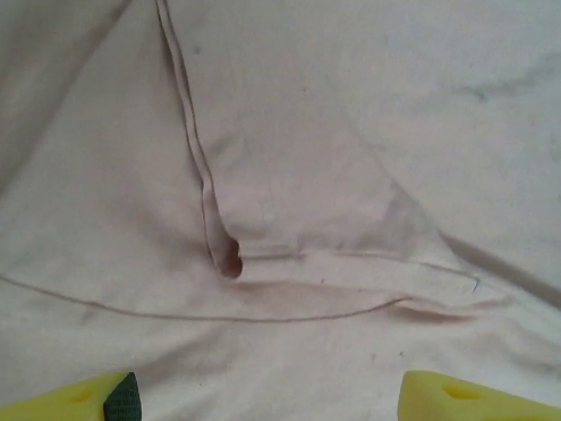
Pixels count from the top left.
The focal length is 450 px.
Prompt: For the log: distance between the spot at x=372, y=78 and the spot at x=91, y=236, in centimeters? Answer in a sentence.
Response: The segment joining the spot at x=372, y=78 and the spot at x=91, y=236 has a length of 15.2cm.

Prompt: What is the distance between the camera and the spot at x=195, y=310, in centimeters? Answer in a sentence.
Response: In this image, the depth of the spot at x=195, y=310 is roughly 18.6cm.

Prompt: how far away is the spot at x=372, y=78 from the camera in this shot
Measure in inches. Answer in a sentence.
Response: The depth of the spot at x=372, y=78 is 8.9in.

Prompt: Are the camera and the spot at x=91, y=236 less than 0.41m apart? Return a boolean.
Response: True

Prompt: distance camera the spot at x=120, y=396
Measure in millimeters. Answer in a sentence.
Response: The depth of the spot at x=120, y=396 is 82mm.

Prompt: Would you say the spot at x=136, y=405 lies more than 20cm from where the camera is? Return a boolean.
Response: False

